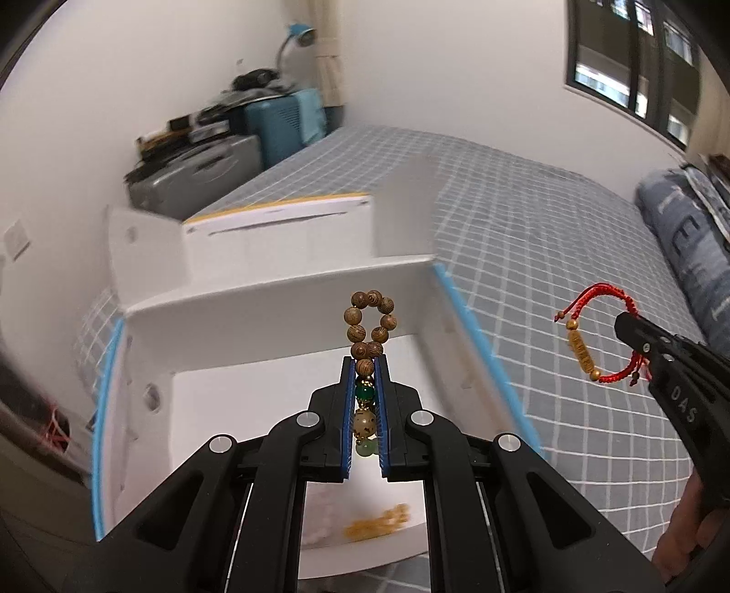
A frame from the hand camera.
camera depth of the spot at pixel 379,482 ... 22.7cm.
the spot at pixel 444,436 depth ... 6.7cm.
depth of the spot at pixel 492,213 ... 65.2cm.
